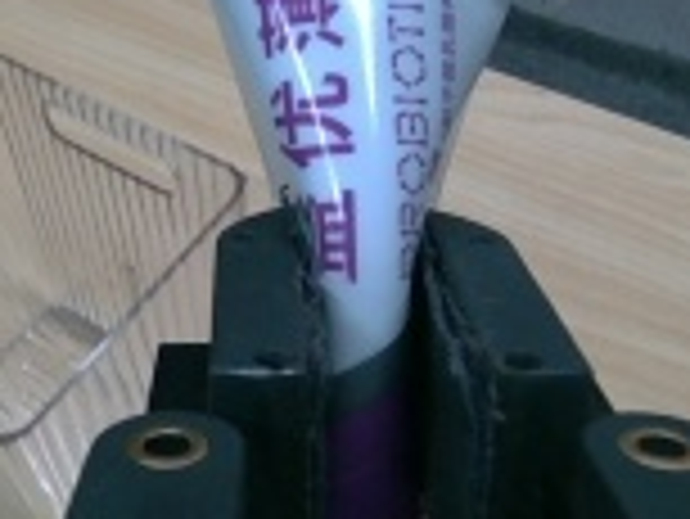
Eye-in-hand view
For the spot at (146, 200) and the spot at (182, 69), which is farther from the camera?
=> the spot at (182, 69)
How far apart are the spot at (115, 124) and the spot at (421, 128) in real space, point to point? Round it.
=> about 8 in
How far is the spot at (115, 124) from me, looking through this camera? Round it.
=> about 11 in
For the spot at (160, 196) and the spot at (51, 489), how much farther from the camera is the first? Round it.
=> about 2 in
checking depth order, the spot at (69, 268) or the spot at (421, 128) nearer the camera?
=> the spot at (421, 128)
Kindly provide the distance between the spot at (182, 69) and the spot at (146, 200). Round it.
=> about 8 in
